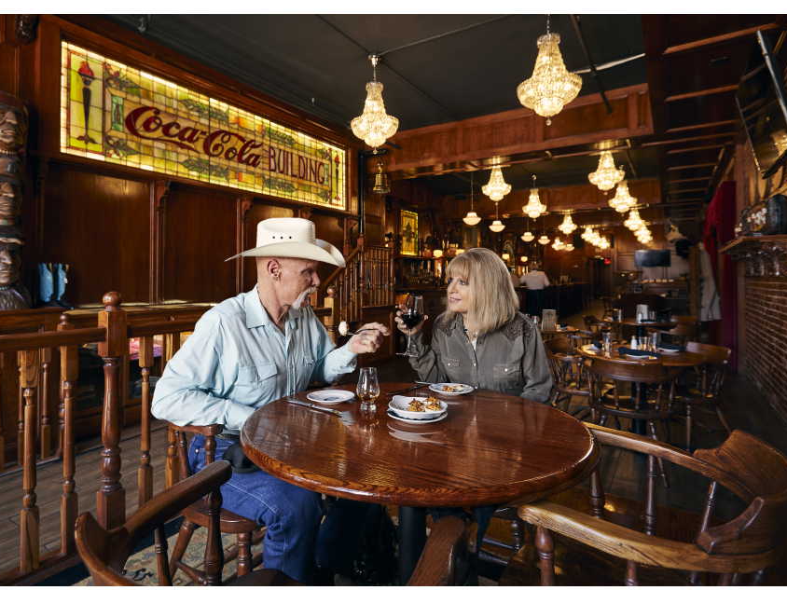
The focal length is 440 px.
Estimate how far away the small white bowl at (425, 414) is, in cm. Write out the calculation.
Edge pixels: (388, 406), (446, 410)
Real size ~ 19.9 cm
Size in the image = sqrt((446 - 388)**2 + (410 - 406)**2) = 58 px
Depth = focal length * real size / size in the image = 440 * 19.9 / 58 = 151.0 cm
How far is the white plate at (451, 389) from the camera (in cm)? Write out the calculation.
Edge pixels: (429, 389), (474, 389)
Real size ~ 19.0 cm
Size in the image = 474 - 429 = 45 px
Depth = focal length * real size / size in the image = 440 * 19.0 / 45 = 185.8 cm
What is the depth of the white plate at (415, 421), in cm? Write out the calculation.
Edge pixels: (387, 414), (446, 416)
Real size ~ 20.1 cm
Size in the image = sqrt((446 - 387)**2 + (416 - 414)**2) = 59 px
Depth = focal length * real size / size in the image = 440 * 20.1 / 59 = 149.9 cm
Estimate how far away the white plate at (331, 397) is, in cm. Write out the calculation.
Edge pixels: (306, 396), (354, 396)
Real size ~ 19.2 cm
Size in the image = 354 - 306 = 48 px
Depth = focal length * real size / size in the image = 440 * 19.2 / 48 = 176.0 cm
